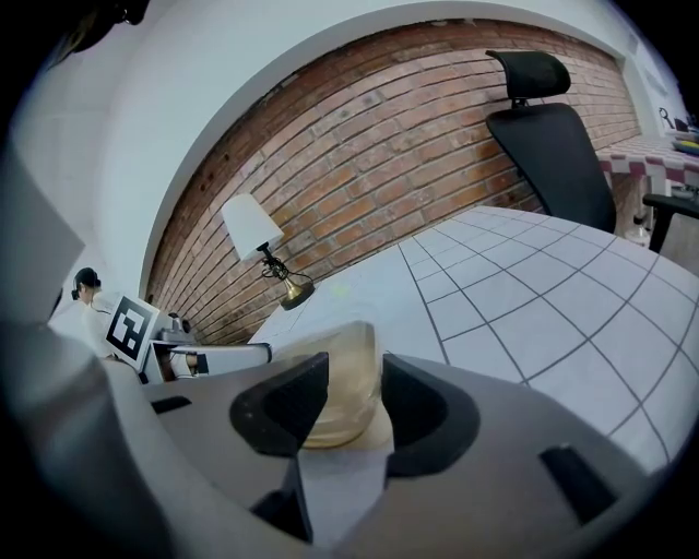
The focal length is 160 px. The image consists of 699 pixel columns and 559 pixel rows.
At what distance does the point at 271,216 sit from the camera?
0.56 metres

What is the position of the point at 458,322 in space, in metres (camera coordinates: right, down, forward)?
(0.115, 0.051, 0.161)

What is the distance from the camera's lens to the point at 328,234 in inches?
22.24

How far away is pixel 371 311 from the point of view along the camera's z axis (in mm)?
275

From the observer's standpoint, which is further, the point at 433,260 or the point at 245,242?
the point at 245,242

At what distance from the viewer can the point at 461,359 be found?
125 millimetres

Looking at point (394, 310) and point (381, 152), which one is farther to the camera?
point (381, 152)

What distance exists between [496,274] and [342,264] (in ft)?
1.60

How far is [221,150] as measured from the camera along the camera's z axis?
462mm

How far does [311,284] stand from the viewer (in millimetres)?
563

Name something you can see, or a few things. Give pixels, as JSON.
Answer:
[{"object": "container", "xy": [339, 382]}]

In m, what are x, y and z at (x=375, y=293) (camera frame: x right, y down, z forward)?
(0.042, 0.034, 0.324)

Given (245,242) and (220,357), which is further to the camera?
(245,242)

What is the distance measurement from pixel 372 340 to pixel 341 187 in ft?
1.57

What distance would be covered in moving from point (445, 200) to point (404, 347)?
49.8 centimetres

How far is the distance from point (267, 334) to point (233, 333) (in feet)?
2.44

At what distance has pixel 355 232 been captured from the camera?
0.55 m

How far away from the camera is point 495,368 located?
9.9 centimetres
